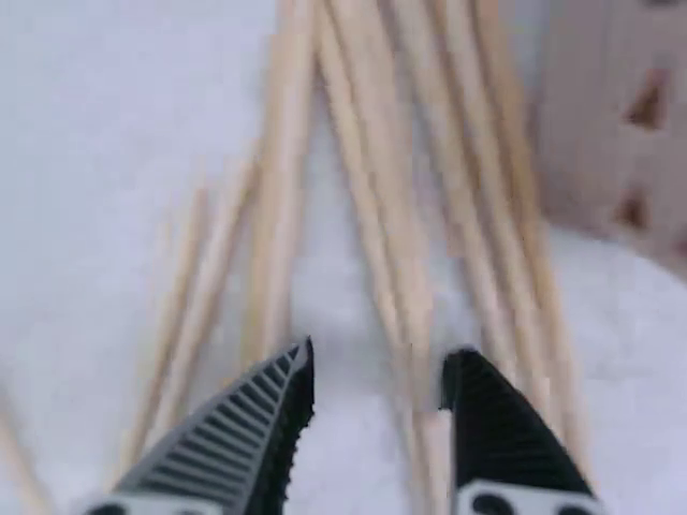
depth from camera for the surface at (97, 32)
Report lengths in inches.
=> Looks like 5 in.
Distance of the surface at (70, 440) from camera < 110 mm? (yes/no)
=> No.
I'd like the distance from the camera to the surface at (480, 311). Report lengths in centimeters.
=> It's about 15 cm away.
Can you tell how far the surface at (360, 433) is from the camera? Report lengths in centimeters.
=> Maybe 17 cm.
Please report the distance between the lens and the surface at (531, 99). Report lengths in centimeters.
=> The camera is 13 cm from the surface at (531, 99).
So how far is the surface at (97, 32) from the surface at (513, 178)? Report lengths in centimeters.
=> Just about 12 cm.
